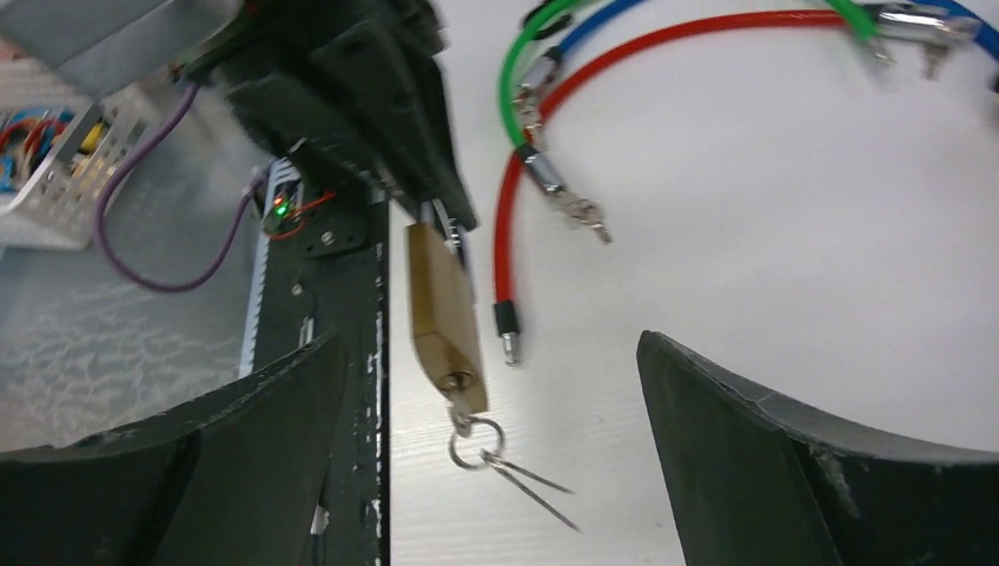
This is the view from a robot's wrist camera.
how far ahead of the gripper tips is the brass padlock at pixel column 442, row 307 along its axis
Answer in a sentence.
The approach depth from the fingertips to the brass padlock at pixel column 442, row 307 is about 2.4 cm.
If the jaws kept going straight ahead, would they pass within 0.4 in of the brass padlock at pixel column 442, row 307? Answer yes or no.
No.
